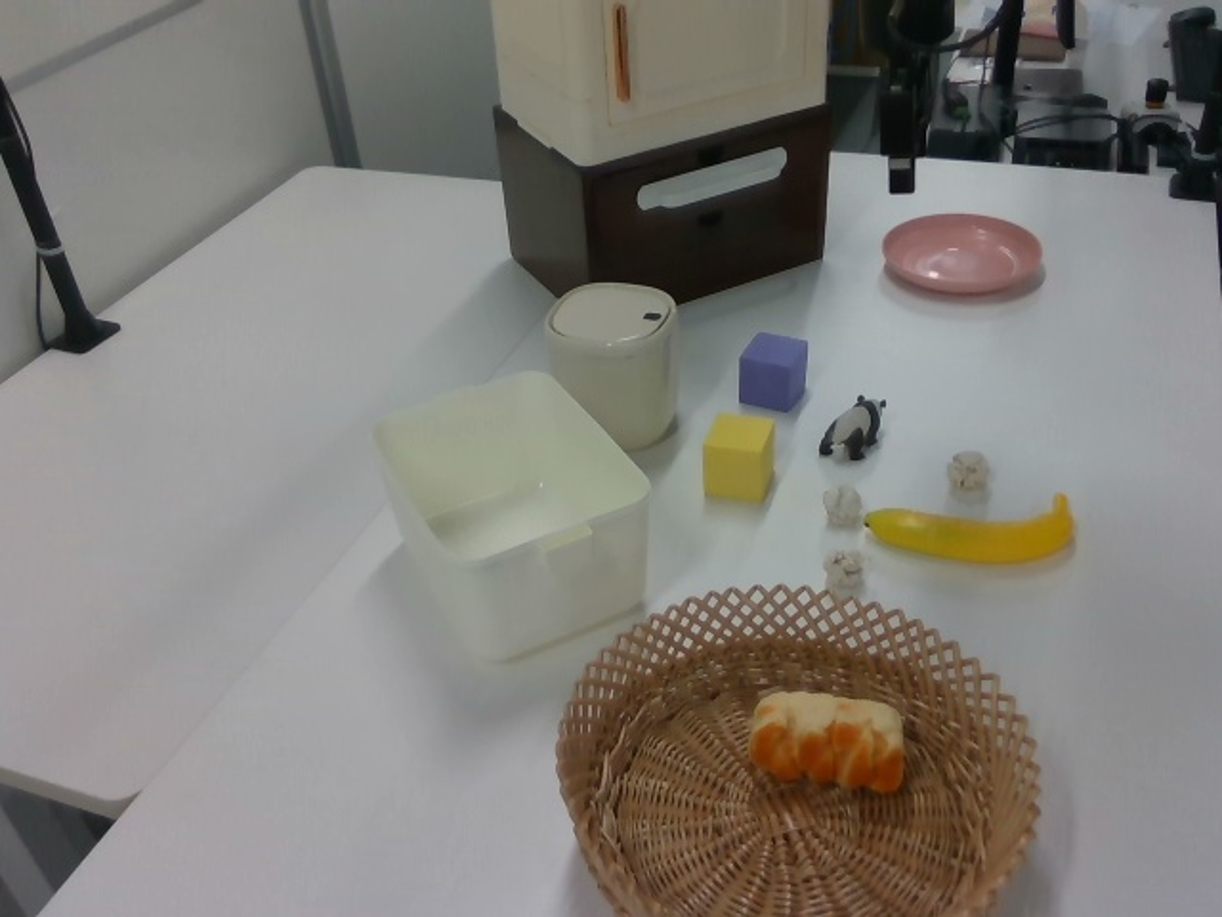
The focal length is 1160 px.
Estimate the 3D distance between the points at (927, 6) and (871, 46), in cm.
5.4
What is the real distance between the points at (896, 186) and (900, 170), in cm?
1.4
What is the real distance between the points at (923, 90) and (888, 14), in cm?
7.2
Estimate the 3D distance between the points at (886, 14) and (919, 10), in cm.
2.5
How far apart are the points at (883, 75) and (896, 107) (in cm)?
5.3
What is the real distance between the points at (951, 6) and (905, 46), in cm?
4.8
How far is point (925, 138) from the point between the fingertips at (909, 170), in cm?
3.8
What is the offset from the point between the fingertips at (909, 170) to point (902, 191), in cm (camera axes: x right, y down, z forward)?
-1.4, 2.5, -3.0
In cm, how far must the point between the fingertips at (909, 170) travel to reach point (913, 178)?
4.4
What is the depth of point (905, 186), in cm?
98.9
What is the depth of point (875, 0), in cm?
91.9
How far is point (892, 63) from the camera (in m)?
0.939
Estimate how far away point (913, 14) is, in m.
0.912
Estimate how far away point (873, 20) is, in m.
0.930
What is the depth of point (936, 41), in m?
0.927
